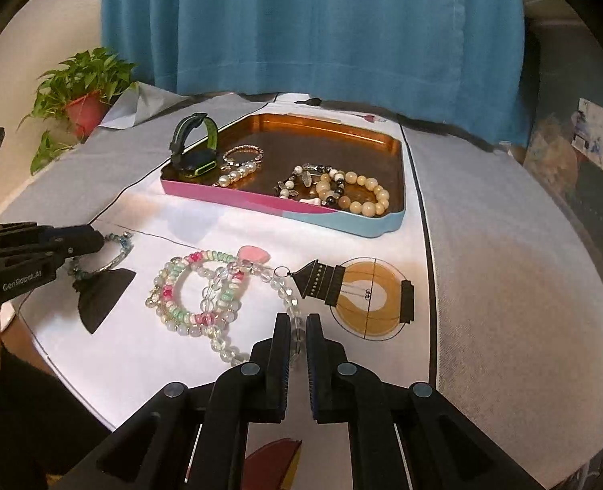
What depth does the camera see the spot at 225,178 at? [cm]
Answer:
23 centimeters
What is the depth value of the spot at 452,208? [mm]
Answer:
231 millimeters
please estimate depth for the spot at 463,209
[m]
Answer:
0.23 meters
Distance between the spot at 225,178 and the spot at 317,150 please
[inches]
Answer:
6 inches
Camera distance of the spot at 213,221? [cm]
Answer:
19 centimeters
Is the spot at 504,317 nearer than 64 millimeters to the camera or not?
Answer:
no
